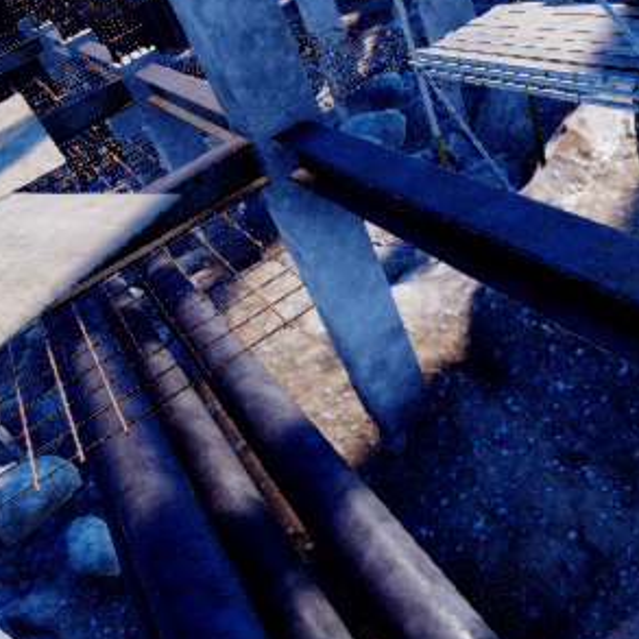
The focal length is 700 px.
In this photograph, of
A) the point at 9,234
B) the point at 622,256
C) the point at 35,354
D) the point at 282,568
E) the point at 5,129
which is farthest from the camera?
the point at 35,354

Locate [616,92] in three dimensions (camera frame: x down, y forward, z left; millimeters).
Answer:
(-1896, 5928, -2508)

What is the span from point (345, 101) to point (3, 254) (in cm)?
1229

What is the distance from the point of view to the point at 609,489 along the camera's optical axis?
6.04 m

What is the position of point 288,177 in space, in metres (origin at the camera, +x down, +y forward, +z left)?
(-1.16, 5.85, 0.25)

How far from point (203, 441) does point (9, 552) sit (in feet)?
14.6

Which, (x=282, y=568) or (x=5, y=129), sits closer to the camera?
(x=282, y=568)

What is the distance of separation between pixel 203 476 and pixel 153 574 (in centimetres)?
167

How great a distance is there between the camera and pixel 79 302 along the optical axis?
381 inches

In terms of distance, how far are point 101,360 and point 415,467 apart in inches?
143

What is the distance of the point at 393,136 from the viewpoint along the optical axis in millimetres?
14904

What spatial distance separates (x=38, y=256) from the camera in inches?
214

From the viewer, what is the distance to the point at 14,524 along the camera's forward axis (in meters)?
9.69

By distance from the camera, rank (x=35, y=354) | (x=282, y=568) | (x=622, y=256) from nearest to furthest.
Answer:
(x=622, y=256) → (x=282, y=568) → (x=35, y=354)

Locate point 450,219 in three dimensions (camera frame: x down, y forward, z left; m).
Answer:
(-0.51, 3.65, -0.69)

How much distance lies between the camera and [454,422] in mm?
7379

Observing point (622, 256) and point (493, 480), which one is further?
point (493, 480)

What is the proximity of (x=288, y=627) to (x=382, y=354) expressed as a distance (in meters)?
2.84

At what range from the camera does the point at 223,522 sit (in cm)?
628

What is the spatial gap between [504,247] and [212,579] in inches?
126

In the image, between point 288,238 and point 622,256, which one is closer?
point 622,256

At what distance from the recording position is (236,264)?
11516 millimetres

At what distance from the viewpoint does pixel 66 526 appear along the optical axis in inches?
380
